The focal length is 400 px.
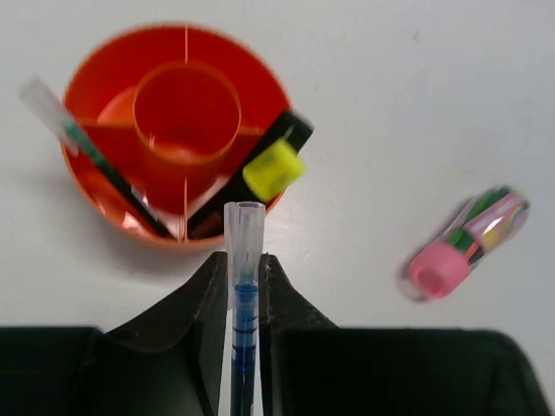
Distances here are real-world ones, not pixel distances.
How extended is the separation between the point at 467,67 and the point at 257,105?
0.286 meters

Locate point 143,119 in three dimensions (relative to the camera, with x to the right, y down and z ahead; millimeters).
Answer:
(-82, -54, 238)

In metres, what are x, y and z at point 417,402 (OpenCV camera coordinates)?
(0.011, 0.015, 0.030)

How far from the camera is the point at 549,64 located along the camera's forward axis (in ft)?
1.598

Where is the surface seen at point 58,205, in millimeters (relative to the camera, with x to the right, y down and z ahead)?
(-174, -2, 304)

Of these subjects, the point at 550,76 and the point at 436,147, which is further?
the point at 550,76

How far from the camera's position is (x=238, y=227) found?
152 mm

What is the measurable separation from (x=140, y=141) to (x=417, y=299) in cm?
28.9

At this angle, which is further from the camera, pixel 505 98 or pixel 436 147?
pixel 505 98

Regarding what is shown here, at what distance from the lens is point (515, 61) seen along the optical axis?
1.552ft

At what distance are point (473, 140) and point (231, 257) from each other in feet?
1.218

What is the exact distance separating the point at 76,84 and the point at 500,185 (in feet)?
1.351

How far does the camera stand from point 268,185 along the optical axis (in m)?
0.251

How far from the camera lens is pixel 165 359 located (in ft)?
0.171

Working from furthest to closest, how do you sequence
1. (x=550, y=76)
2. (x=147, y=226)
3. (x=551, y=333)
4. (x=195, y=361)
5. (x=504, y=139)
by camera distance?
1. (x=550, y=76)
2. (x=504, y=139)
3. (x=551, y=333)
4. (x=147, y=226)
5. (x=195, y=361)

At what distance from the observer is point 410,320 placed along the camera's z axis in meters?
0.368

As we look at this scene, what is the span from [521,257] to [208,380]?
0.425 m

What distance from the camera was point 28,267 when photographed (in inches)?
11.39

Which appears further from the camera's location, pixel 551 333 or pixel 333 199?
pixel 551 333

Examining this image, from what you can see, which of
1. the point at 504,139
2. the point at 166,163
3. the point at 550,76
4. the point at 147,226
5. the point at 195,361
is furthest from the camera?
the point at 550,76

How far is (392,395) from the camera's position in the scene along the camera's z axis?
3.0 cm

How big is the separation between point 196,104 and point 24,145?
0.157 m

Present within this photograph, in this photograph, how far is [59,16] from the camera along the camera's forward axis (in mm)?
336
